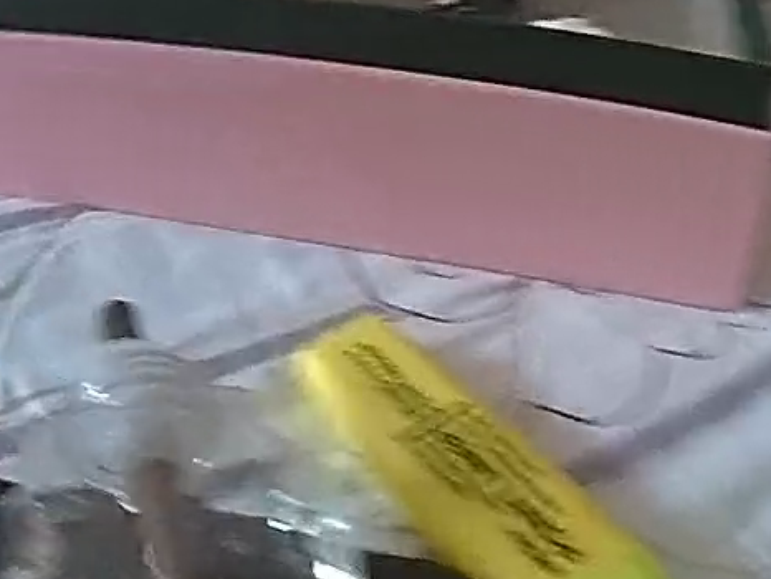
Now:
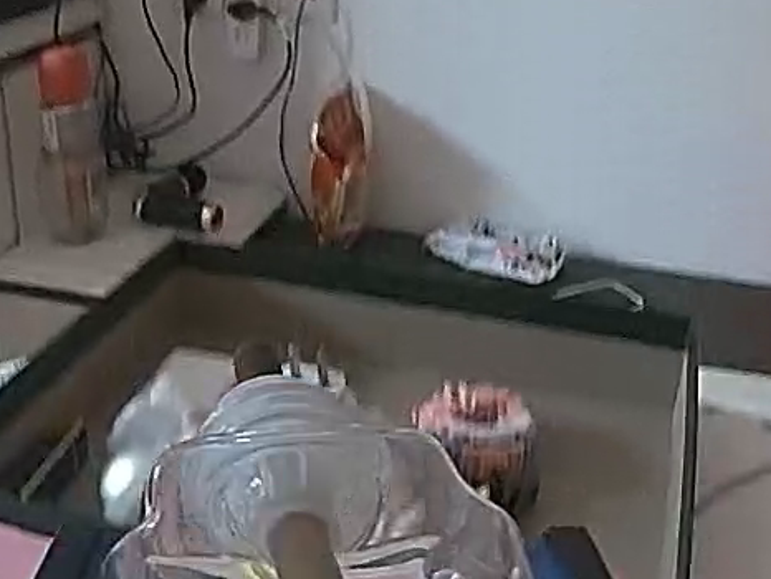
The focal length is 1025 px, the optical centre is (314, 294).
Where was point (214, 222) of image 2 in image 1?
out of view
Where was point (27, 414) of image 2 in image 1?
out of view
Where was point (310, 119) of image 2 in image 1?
out of view
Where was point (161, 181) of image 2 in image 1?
out of view
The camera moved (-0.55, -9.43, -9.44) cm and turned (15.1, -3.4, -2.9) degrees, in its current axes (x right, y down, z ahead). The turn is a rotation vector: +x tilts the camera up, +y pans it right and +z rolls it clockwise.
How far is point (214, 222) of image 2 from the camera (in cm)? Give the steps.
In image 1: out of view, so can't triangulate
Estimated depth ≈ 138.5 cm
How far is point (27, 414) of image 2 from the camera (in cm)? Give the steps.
In image 1: out of view, so can't triangulate
Estimated depth ≈ 42.1 cm
